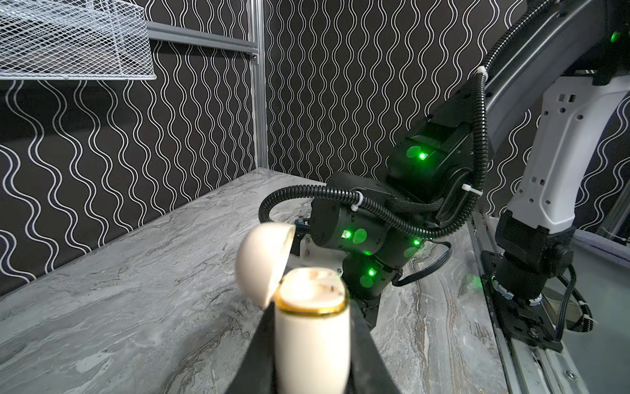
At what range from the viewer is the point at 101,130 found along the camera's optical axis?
0.474 metres

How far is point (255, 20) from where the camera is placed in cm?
75.0

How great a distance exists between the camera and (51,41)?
0.965 feet

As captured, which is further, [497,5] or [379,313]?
[497,5]

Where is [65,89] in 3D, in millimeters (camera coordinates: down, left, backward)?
(-183, 454, -414)

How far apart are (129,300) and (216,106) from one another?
53.5 centimetres

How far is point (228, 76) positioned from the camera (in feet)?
2.409

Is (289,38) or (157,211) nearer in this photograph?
(157,211)

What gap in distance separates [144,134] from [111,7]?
0.887 ft

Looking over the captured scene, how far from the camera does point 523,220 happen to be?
1.180 ft

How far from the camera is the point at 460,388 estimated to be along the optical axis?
305 mm

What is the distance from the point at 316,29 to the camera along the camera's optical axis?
2.274 feet

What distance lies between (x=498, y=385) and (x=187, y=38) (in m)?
0.844

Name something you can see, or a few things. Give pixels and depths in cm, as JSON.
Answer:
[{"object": "cream case", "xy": [312, 345], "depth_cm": 6.3}]

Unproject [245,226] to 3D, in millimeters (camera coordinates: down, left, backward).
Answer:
(65, 169, -575)

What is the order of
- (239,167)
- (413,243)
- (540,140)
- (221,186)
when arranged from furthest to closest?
(239,167), (221,186), (540,140), (413,243)

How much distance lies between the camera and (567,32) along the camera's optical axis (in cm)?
21.5

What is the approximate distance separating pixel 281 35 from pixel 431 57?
473mm
